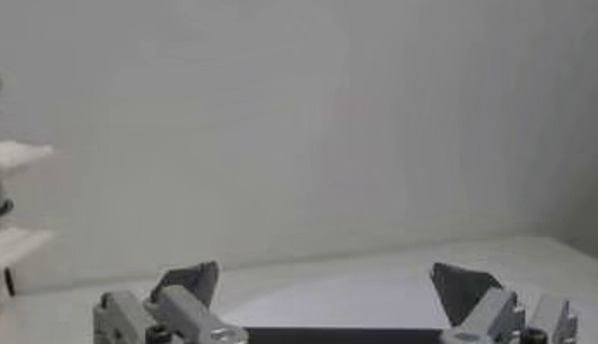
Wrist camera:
**Question:** Range to the surface at 446,178? A rough figure will do.
**Answer:** Approximately 80cm.

**Question:** Say the depth of the surface at 280,210. A rough figure will do.
**Answer:** About 76cm from the camera.

**Question:** Q: distance between the surface at 505,133 and the surface at 403,70? A rough figure will do.
**Answer:** Straight line: 18cm.

**Question:** The surface at 510,220 is how far from the camera? A rough figure will do.
**Answer:** 83cm or so.

